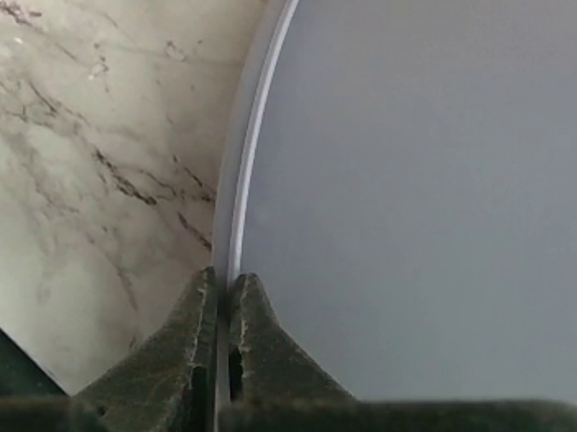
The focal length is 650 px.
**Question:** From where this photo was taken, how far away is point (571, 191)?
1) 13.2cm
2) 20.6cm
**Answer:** 1)

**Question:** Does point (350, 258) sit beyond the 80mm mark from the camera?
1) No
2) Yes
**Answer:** 2)

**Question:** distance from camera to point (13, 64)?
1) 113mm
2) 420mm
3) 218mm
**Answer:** 3)

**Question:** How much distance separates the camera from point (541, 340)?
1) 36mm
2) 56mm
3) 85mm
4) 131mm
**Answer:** 4)

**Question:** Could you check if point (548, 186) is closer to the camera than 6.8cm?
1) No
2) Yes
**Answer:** 1)

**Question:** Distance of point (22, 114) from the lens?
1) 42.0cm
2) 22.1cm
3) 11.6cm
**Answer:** 2)

